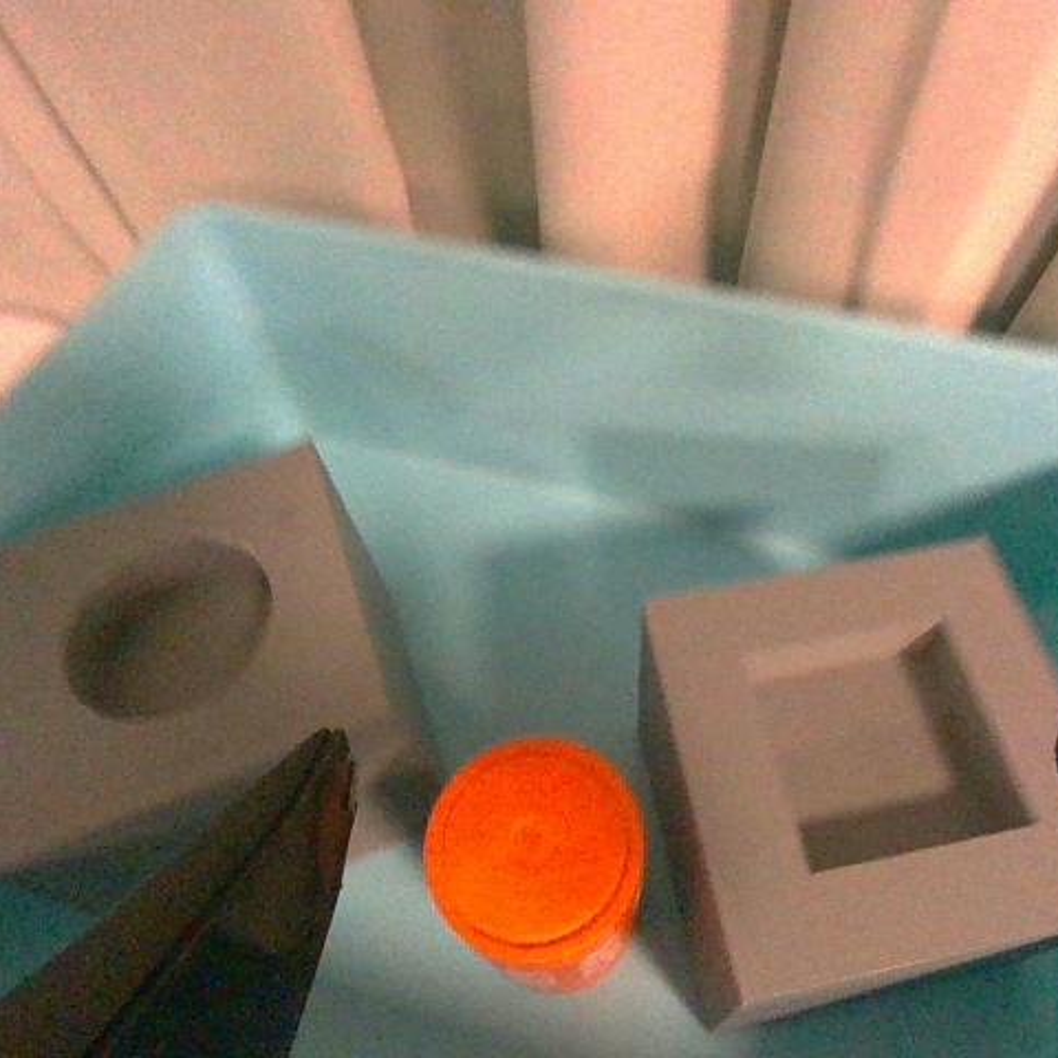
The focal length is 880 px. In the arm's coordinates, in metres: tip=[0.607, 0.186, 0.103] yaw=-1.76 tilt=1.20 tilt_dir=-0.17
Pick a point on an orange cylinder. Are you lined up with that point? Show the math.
Orange cylinder: at (534, 858)
Going straight down, the gripper lands at: (646, 1022)
Error right in the image ≈ -0.023 m
Error up in the image ≈ 0.016 m
Image right, in the arm's axes = (cos(yaw), sin(yaw)) = (cos(-1.76), sin(-1.76)) = (-0.188, -0.982)
Image up, in the arm's axes = (-sin(yaw), cos(yaw)) = (0.982, -0.188)
Move = error right * image right + error up * image up = -0.023 * (-0.188, -0.982) + 0.016 * (0.982, -0.188) = (0.020, 0.020) m
Target = tip + move = (0.607, 0.186) + (0.020, 0.020) = (0.627, 0.206) m
Distance to move = sqrt(0.020^2 + 0.020^2) = 0.028 m
Lined up (within 0.02 m)? 0.028 >= 0.02, so no
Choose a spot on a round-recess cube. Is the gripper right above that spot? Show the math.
Round-recess cube: at (166, 651)
Going straight down, the gripper lands at: (646, 1022)
Error right in the image ≈ -0.120 m
Error up in the image ≈ 0.070 m
Image right, in the arm's axes = (cos(yaw), sin(yaw)) = (cos(-1.76), sin(-1.76)) = (-0.188, -0.982)
Image up, in the arm's axes = (-sin(yaw), cos(yaw)) = (0.982, -0.188)
Move = error right * image right + error up * image up = -0.120 * (-0.188, -0.982) + 0.070 * (0.982, -0.188) = (0.091, 0.105) m
Target = tip + move = (0.607, 0.186) + (0.091, 0.105) = (0.698, 0.291) m
Distance to move = sqrt(0.091^2 + 0.105^2) = 0.139 m
Lined up (within 0.02 m)? 0.139 >= 0.02, so no
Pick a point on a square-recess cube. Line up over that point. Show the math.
Square-recess cube: at (867, 759)
Going straight down, the gripper lands at: (646, 1022)
Error right in the image ≈ 0.049 m
Error up in the image ≈ 0.040 m
Image right, in the arm's axes = (cos(yaw), sin(yaw)) = (cos(-1.76), sin(-1.76)) = (-0.188, -0.982)
Image up, in the arm's axes = (-sin(yaw), cos(yaw)) = (0.982, -0.188)
Move = error right * image right + error up * image up = 0.049 * (-0.188, -0.982) + 0.040 * (0.982, -0.188) = (0.030, -0.056) m
Target = tip + move = (0.607, 0.186) + (0.030, -0.056) = (0.637, 0.130) m
Distance to move = sqrt(0.030^2 + (-0.056)^2) = 0.064 m
Lined up to begin with (within 0.02 m)? 0.064 >= 0.02, so no
